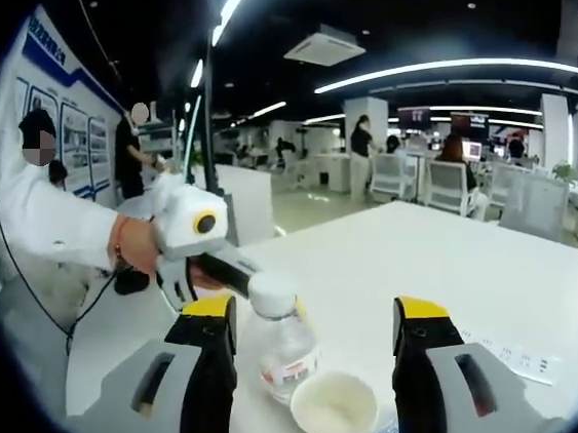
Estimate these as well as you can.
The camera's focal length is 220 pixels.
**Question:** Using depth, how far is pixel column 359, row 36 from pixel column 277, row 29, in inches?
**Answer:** 47.3 inches

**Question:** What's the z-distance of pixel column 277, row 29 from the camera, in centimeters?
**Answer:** 214.7 centimeters

